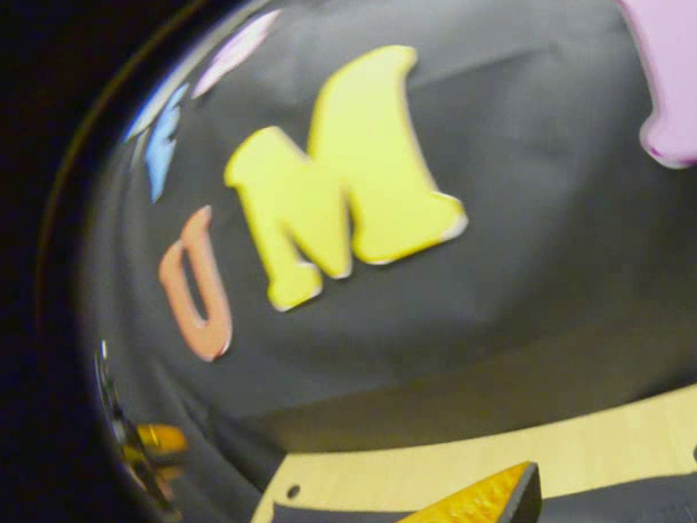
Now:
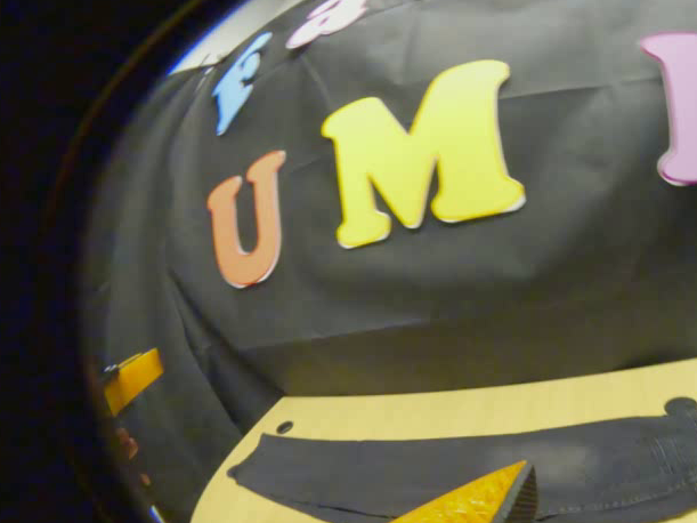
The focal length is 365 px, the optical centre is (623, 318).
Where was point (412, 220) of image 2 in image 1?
[339, 268]
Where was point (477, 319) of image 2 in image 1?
[450, 369]
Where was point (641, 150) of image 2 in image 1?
[612, 124]
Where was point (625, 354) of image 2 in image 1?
[639, 385]
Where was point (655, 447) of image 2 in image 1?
[684, 518]
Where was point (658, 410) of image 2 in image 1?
[686, 460]
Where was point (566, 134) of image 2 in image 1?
[505, 119]
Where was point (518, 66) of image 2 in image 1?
[428, 45]
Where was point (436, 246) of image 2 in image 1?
[375, 295]
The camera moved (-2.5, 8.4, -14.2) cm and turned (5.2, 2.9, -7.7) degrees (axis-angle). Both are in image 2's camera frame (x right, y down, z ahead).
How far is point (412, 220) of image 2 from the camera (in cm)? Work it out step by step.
In image 1: (339, 268)
Lens distortion: too large to triangulate
Depth ≈ 48.4 cm
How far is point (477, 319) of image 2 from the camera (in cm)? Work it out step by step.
In image 1: (450, 369)
Lens distortion: too large to triangulate
Depth ≈ 57.5 cm
